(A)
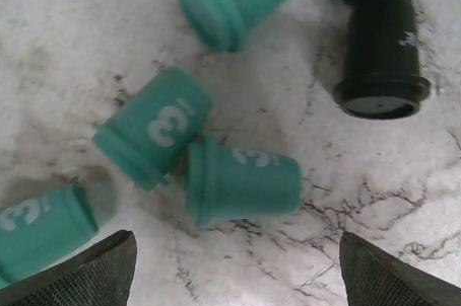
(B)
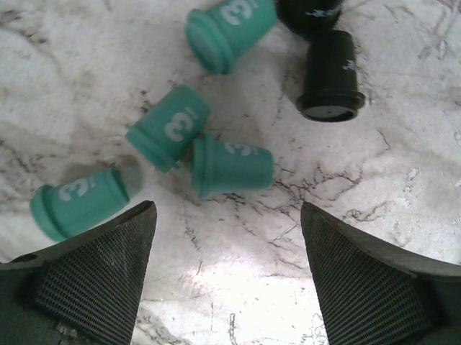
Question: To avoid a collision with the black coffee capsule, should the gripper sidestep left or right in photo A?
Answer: left

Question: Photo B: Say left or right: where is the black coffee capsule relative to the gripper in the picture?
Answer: right

